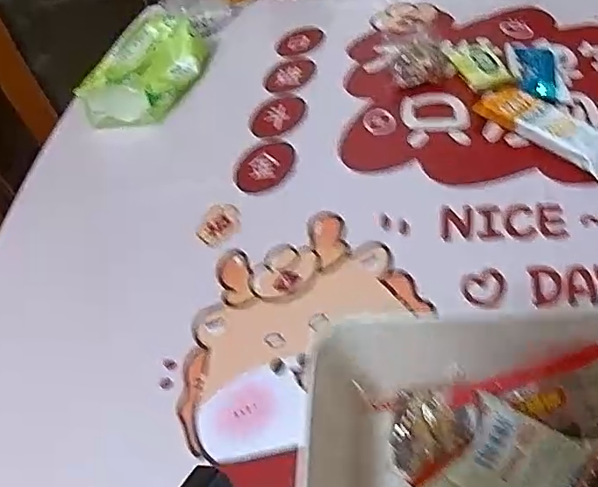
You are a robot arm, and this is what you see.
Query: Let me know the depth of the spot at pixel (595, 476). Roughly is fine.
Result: It's roughly 9 in from the lens.
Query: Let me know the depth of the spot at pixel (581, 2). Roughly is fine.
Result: It's roughly 21 in from the lens.
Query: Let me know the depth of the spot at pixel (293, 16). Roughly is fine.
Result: It's roughly 25 in from the lens.
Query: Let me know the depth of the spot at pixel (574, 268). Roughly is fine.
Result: It's roughly 13 in from the lens.
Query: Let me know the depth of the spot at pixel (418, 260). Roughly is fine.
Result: It's roughly 14 in from the lens.
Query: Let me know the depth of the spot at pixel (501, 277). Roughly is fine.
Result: It's roughly 13 in from the lens.
